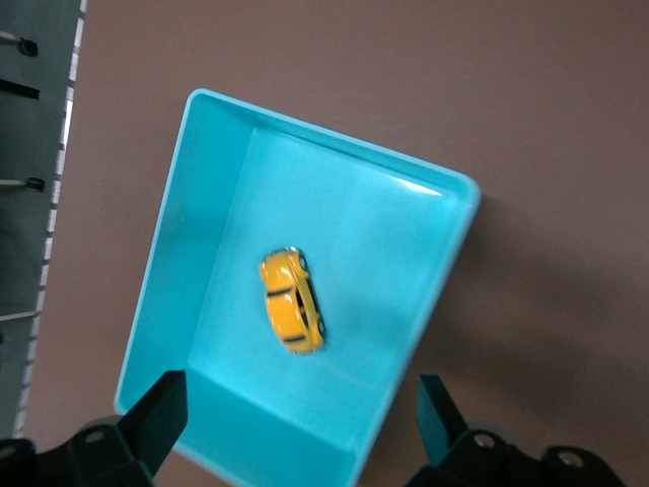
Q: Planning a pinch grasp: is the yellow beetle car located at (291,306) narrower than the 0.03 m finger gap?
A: No
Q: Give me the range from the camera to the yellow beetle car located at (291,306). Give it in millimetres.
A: Along the camera's viewing axis, the yellow beetle car located at (291,306) is 383 mm out.
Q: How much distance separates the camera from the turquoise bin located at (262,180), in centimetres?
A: The z-distance from the camera to the turquoise bin located at (262,180) is 41.9 cm.
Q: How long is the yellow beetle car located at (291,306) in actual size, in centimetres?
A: End to end, the yellow beetle car located at (291,306) spans about 10.8 cm.
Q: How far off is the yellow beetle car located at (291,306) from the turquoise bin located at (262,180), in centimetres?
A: Measured point to point, the turquoise bin located at (262,180) and the yellow beetle car located at (291,306) are 13.9 cm apart.
